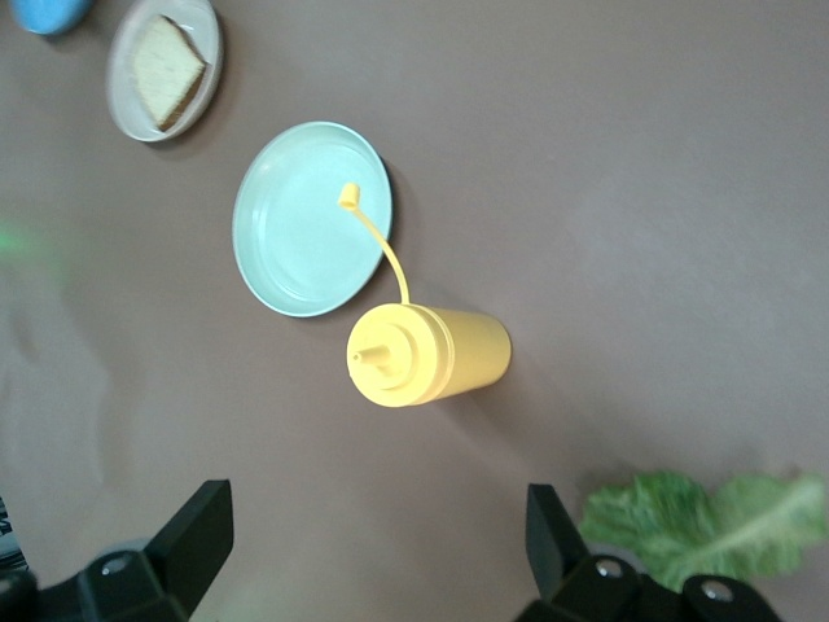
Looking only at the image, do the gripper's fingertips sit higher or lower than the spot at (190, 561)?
Higher.
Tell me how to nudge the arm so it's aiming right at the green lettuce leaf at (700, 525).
212 mm right, 111 mm down.
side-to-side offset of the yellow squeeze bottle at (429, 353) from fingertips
19 mm right.
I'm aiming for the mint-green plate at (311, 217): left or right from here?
Left.
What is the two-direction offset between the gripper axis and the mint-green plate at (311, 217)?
97 mm left, 118 mm up.
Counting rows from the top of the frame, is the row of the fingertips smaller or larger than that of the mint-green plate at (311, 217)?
Larger.
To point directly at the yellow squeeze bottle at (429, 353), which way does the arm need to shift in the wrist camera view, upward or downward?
Up.
